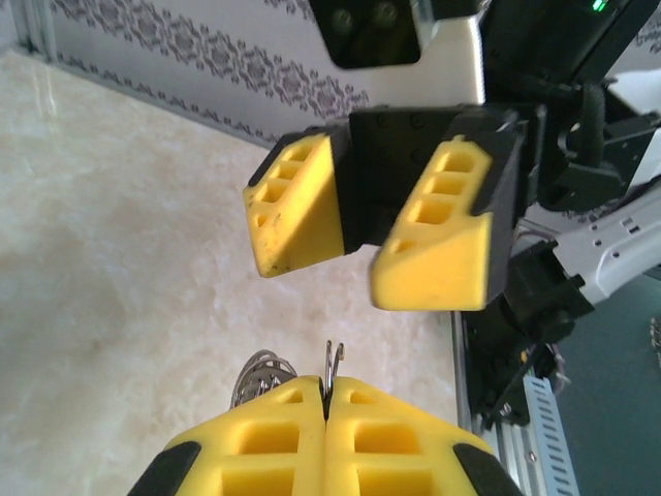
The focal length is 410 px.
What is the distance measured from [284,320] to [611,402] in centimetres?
43.0

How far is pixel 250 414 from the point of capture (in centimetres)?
7.3

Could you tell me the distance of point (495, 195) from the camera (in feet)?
0.392

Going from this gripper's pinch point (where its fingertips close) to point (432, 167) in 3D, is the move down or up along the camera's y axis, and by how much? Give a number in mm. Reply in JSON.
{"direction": "up", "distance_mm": 62}

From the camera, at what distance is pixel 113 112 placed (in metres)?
0.576

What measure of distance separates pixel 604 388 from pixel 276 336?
43.6 centimetres

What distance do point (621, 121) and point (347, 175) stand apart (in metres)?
0.187

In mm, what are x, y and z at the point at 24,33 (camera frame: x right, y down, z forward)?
(-474, -345, 637)

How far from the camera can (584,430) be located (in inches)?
18.38

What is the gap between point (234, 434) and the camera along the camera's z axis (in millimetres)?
68

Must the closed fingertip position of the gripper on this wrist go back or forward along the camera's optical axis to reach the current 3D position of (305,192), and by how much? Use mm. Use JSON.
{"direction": "forward", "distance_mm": 65}

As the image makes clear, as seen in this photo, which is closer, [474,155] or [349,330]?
[474,155]

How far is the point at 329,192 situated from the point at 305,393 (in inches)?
4.23

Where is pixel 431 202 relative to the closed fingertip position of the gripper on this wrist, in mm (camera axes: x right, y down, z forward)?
(33, -50, 34)

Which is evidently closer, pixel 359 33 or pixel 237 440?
pixel 237 440

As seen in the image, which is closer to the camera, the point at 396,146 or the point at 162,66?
the point at 396,146

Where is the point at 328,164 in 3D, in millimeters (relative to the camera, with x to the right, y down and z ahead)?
(2, -36, 171)

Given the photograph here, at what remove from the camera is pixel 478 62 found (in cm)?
16.3

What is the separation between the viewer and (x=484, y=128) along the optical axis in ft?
0.469

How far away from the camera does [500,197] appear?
122mm

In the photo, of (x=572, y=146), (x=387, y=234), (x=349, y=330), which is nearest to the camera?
(x=387, y=234)

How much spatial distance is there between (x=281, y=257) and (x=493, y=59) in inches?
6.07

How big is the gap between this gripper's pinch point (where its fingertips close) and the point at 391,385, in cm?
35.6

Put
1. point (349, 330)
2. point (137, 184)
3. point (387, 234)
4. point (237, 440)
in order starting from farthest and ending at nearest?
point (137, 184)
point (349, 330)
point (387, 234)
point (237, 440)

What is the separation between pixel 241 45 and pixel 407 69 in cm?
53.7

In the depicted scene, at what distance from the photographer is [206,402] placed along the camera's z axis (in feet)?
1.164

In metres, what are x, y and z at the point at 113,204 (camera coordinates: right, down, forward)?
(-0.243, -0.055, 0.467)
